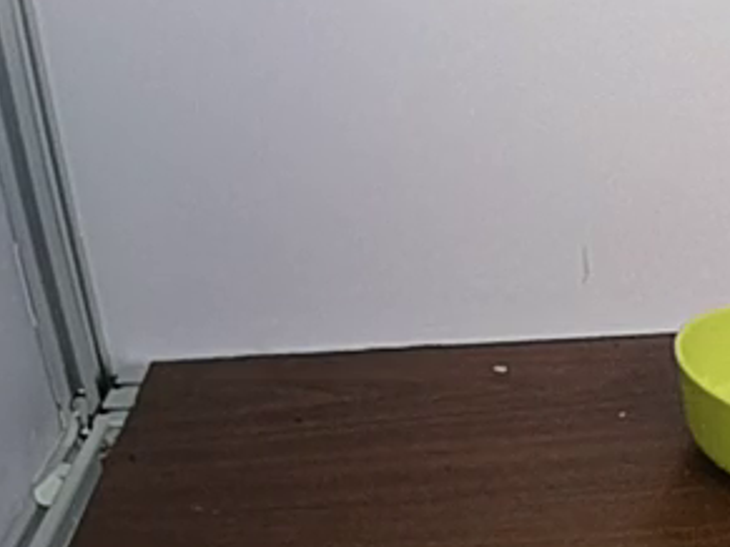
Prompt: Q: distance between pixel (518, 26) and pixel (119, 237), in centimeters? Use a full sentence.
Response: The direct distance between pixel (518, 26) and pixel (119, 237) works out to 26.0 centimeters.

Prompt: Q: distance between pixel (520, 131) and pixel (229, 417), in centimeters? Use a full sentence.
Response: The direct distance between pixel (520, 131) and pixel (229, 417) works out to 22.1 centimeters.

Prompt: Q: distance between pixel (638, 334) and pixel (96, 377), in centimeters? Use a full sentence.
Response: The direct distance between pixel (638, 334) and pixel (96, 377) works out to 33.9 centimeters.

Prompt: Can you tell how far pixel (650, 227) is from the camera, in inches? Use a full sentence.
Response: Looking through the camera, pixel (650, 227) is about 18.8 inches away.

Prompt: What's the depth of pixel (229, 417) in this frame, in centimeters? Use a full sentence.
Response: In this image, the depth of pixel (229, 417) is roughly 42.9 centimeters.

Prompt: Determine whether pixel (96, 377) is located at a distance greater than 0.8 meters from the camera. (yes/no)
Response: No.

